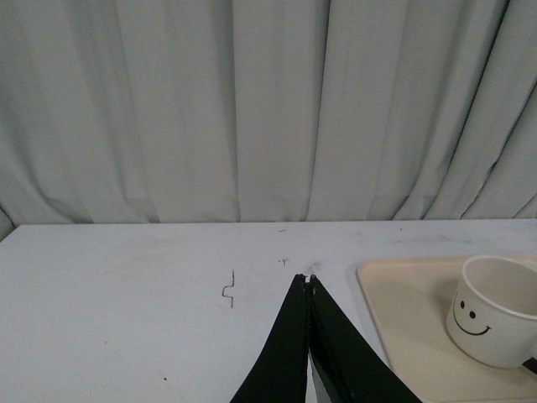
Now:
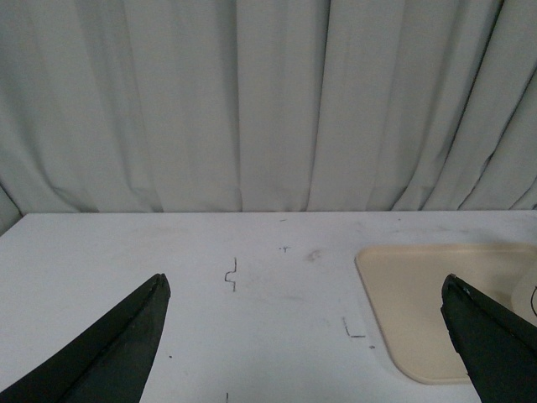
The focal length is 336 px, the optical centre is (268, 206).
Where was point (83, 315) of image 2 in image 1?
[75, 333]
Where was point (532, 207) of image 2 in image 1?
[535, 216]
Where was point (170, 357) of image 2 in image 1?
[165, 379]
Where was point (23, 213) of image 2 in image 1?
[15, 225]
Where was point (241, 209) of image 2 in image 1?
[239, 219]
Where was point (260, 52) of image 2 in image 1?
[257, 60]
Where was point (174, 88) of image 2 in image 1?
[170, 97]
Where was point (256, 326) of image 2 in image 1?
[254, 344]
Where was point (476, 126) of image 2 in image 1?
[479, 134]
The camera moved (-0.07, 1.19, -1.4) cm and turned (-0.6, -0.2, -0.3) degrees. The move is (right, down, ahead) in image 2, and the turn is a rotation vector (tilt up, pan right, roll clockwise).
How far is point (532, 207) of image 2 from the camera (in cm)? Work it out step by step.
Match in image 1: (535, 216)
Lens distortion: small
Corrected for the turn = (535, 216) rotated by (0.6, 0.2, 0.3) degrees = (537, 214)
Parallax in y = 214 − 207 = 7 px, too small to triangulate
Depth by eye ≈ 64.2 cm
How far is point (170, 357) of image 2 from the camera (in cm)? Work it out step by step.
Match in image 1: (165, 379)
Lens distortion: small
Corrected for the turn = (165, 379) rotated by (0.6, 0.2, 0.3) degrees = (166, 374)
Parallax in y = 374 − 357 = 17 px
Pixels from centre = 374 − 206 = 168 px
Depth = (focal length × move down − pixels from centre × move ahead) / parallax = (336 × 1.19 − 168 × (-1.4)) / 17 = (399.84 − (-235.2)) / 17 = 635.04 / 17 = 37.4 cm
